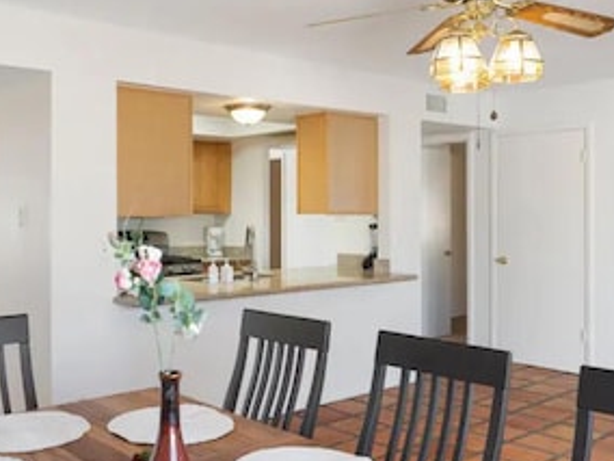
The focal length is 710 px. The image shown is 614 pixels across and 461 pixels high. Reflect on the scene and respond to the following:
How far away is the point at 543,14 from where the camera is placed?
272 cm

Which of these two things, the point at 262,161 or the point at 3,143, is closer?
the point at 3,143

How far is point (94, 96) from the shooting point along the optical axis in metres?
3.49

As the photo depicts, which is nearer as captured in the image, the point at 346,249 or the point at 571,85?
the point at 571,85

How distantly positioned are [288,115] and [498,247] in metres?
2.15

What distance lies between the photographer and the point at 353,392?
194 inches

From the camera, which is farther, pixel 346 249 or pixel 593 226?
pixel 346 249

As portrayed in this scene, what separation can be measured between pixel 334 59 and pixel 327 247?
2.93 meters

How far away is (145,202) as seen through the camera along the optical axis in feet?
12.7

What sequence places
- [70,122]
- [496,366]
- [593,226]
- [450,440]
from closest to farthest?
[496,366] → [70,122] → [450,440] → [593,226]

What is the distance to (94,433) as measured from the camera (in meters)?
1.91

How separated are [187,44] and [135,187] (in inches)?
33.6

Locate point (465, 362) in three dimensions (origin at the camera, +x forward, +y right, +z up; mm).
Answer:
(1971, 401, -341)

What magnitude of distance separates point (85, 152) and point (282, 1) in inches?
47.9

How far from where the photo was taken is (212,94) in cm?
409

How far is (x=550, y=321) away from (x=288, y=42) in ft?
10.8

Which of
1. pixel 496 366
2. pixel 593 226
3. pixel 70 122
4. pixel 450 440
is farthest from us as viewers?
pixel 593 226

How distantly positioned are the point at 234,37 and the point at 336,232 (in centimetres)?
346

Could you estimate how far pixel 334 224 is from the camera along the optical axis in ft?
23.5

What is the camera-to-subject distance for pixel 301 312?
4481mm

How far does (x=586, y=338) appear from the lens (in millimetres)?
5821

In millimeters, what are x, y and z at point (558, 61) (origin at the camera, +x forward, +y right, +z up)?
(4972, 1622, 1121)

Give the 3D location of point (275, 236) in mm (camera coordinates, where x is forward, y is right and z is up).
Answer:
(7320, -347, -58)
